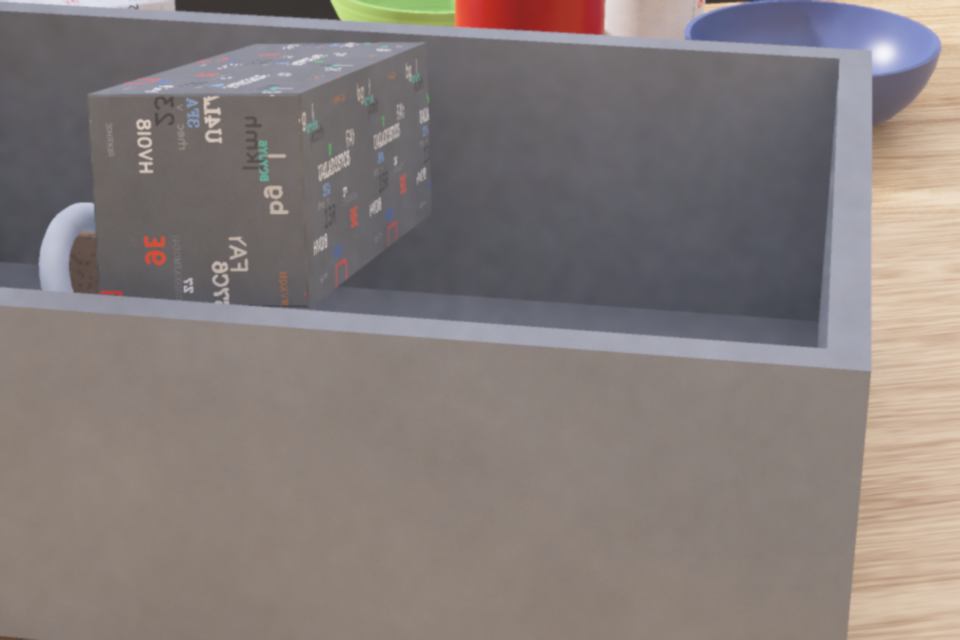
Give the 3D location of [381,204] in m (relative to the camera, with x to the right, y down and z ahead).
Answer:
(-0.035, -0.041, 0.815)

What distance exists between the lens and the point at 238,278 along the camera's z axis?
718 millimetres

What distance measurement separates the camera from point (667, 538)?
691mm

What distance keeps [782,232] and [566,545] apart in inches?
11.52

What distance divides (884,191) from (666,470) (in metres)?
0.469

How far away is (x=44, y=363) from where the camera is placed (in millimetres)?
700

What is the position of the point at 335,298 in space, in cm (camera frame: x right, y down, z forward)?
(-6.2, -0.9, 98.3)

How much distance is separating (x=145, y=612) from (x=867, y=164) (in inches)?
11.71

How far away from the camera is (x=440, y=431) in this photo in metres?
0.688

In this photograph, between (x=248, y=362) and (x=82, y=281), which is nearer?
(x=248, y=362)

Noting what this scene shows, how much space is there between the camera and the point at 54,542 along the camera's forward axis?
727mm

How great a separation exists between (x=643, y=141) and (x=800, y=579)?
0.979 ft

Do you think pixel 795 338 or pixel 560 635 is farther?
pixel 795 338

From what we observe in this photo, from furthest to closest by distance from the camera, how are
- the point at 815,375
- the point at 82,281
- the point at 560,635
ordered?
the point at 82,281 > the point at 560,635 > the point at 815,375

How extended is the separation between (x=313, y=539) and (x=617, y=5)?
2.006ft

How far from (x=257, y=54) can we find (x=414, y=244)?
6.08 inches

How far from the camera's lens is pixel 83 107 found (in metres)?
0.978

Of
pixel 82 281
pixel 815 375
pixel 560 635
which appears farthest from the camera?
pixel 82 281

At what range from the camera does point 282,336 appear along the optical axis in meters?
0.683

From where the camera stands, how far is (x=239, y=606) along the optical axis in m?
0.726

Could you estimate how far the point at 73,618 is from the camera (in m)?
0.738

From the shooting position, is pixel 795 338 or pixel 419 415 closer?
pixel 419 415

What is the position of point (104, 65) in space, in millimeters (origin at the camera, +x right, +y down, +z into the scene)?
(-160, -108, 968)
